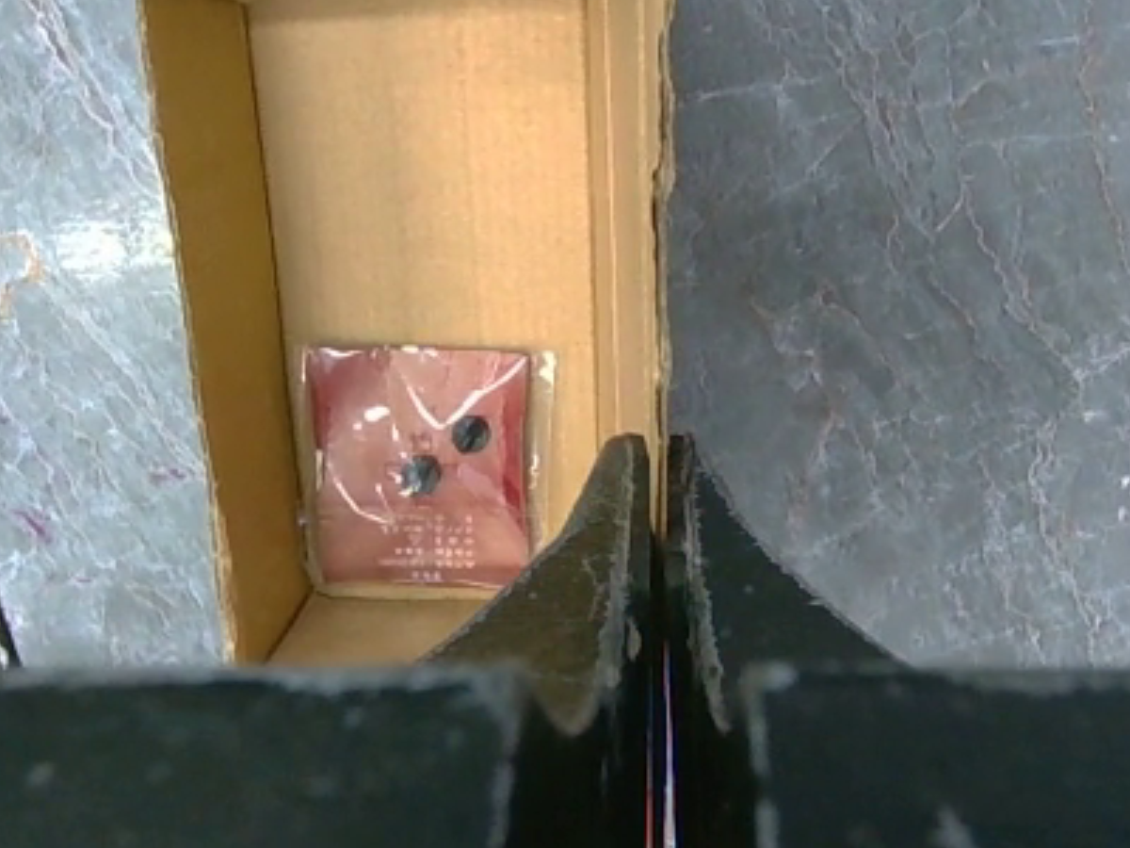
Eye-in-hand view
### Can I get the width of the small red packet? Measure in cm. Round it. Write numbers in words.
six centimetres

